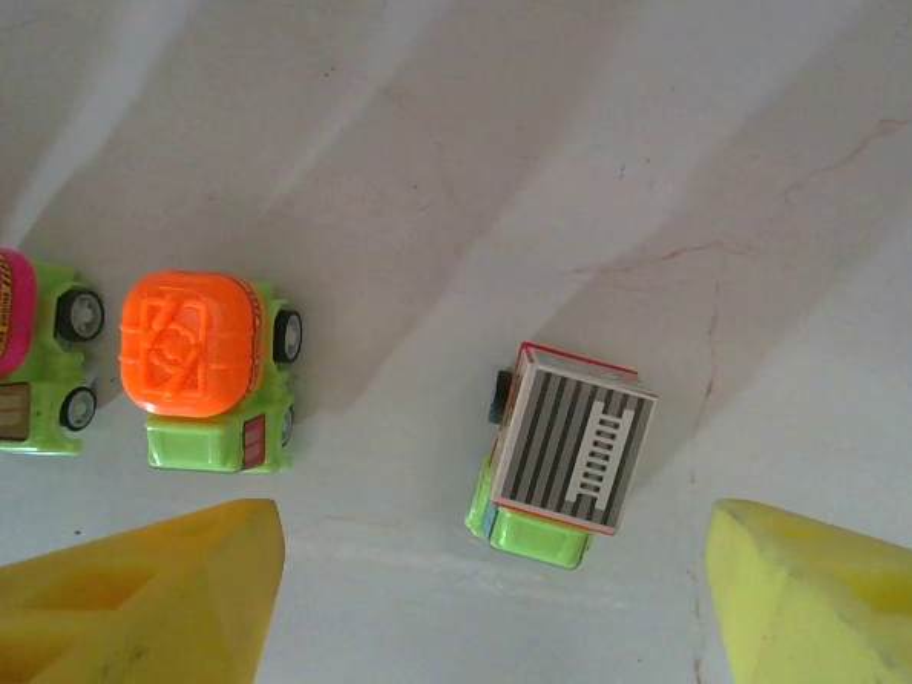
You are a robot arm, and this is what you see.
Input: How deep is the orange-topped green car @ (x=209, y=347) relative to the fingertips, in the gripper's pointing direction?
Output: around 0.032 meters
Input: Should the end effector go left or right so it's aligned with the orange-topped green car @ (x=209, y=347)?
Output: left
